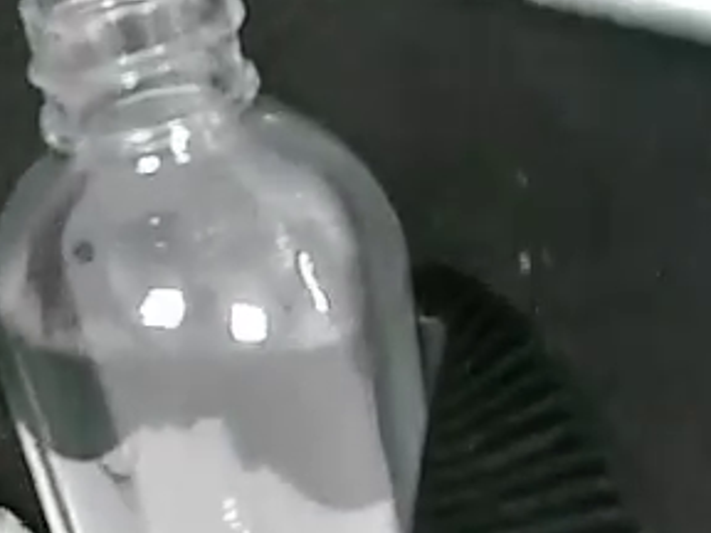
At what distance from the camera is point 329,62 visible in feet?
0.401

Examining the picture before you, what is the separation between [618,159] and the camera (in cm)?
13.0

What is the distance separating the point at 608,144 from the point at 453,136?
17 millimetres

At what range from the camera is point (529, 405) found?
0.354 feet

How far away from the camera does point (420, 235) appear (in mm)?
135

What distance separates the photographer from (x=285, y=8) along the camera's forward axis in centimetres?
11.8

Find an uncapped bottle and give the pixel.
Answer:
(176, 196)

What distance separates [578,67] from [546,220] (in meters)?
0.019

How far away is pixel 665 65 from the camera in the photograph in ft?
0.408

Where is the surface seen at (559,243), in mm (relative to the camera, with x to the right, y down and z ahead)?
(24, -3, 136)

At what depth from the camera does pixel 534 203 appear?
0.133 meters

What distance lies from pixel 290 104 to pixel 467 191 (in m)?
0.023

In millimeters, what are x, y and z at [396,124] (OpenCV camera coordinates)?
(5, -16, 127)

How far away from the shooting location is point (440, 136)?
5.03 inches
